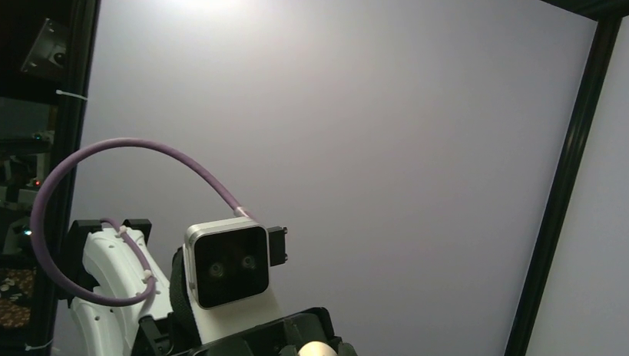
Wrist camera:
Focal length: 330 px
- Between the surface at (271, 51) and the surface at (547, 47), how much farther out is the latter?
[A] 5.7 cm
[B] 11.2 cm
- [B] 11.2 cm
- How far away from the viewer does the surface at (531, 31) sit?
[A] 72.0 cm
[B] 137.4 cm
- [A] 72.0 cm
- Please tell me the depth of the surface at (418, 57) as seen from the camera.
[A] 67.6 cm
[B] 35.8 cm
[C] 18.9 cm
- [A] 67.6 cm
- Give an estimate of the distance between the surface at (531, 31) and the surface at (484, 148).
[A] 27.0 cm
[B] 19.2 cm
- [A] 27.0 cm
